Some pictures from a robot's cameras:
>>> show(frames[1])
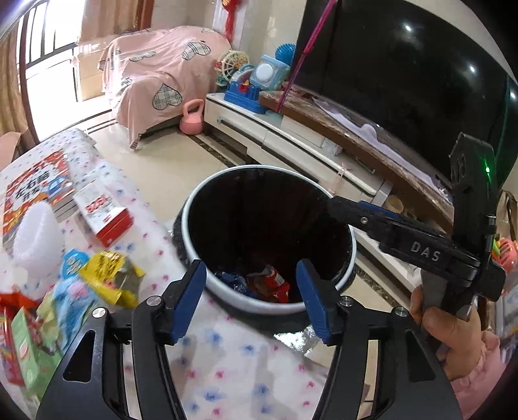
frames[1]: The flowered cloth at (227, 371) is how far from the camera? That's 5.1 in.
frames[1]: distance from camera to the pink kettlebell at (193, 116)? 49.0 in.
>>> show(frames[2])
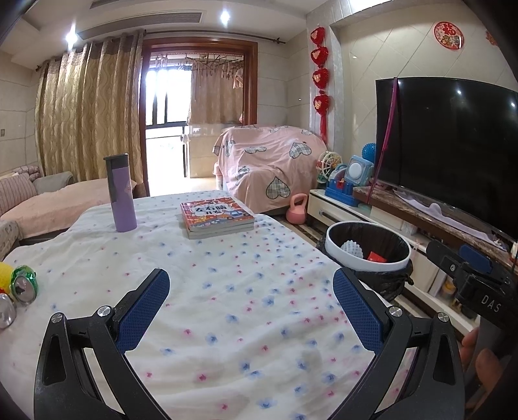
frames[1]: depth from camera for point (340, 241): 9.1 in or so.
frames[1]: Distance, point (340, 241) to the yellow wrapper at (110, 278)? Roughly 9.8 in in a straight line.
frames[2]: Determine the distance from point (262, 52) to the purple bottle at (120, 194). They're about 104.1 in apart.
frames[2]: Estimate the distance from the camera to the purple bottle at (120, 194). Its depth is about 15.9 in.
